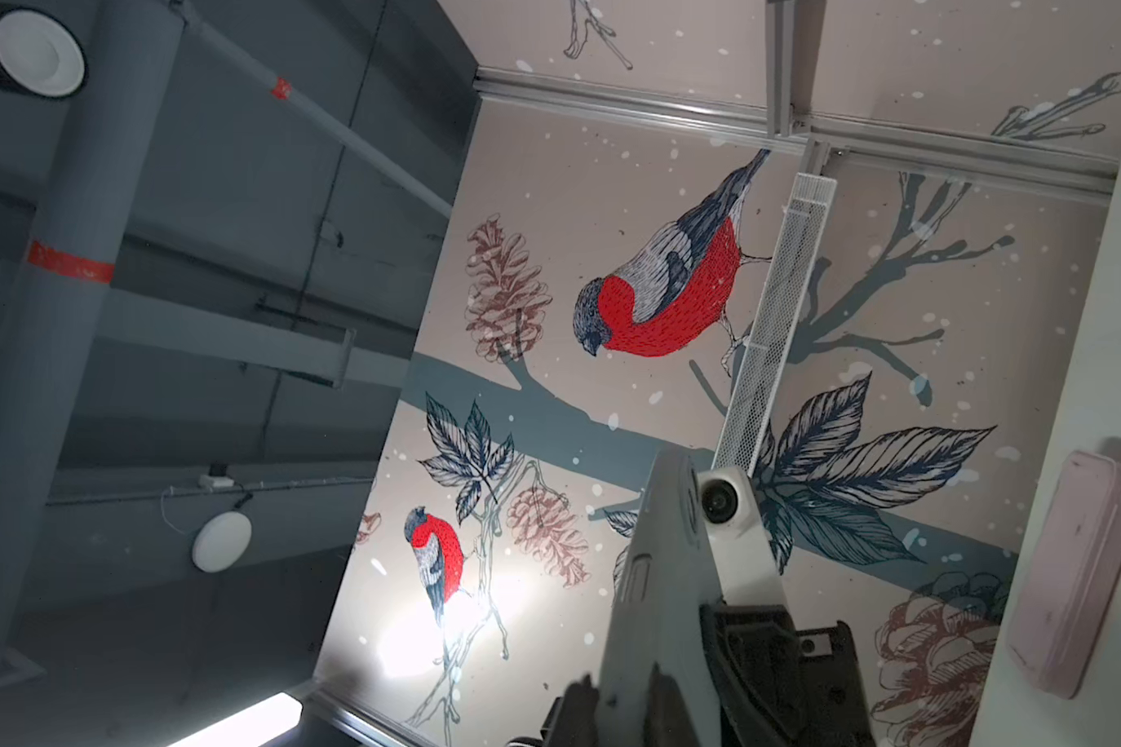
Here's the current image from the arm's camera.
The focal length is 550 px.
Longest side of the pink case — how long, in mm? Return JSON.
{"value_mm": 197}
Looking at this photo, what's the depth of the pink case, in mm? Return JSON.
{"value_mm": 472}
